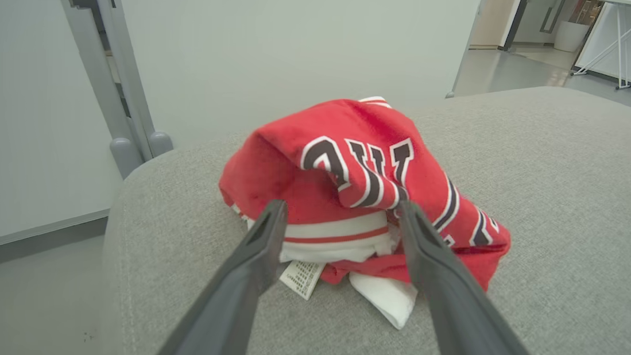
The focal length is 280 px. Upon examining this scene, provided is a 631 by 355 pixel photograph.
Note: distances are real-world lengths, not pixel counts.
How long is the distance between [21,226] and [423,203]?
0.785m

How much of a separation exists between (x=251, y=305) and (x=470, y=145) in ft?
1.174

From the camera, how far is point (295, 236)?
153mm

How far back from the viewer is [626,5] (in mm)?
2150

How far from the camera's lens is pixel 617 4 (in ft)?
7.251

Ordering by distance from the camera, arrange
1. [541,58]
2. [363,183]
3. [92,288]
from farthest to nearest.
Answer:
[541,58] → [92,288] → [363,183]

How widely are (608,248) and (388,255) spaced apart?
21.7 centimetres

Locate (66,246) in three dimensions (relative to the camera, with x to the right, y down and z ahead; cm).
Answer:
(-55.3, 15.4, 62.8)

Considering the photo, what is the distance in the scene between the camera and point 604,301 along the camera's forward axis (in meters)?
0.177

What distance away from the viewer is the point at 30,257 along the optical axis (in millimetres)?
599

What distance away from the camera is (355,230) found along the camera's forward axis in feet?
0.499

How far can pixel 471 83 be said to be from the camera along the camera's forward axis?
2127 millimetres

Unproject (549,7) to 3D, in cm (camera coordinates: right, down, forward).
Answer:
(292.4, -213.2, 328.6)

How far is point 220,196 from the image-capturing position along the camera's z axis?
261 mm

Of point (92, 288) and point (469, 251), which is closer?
point (469, 251)

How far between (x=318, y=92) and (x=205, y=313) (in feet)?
2.374

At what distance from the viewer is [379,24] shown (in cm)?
72.1

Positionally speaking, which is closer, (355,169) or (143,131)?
(355,169)

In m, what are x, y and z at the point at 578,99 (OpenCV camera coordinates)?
(0.578, -0.172, 0.574)

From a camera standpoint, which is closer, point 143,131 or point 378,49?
point 143,131

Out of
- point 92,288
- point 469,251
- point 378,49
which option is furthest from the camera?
point 378,49

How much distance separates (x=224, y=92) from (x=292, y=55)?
17.8 cm

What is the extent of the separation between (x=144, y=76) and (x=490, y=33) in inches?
147.93
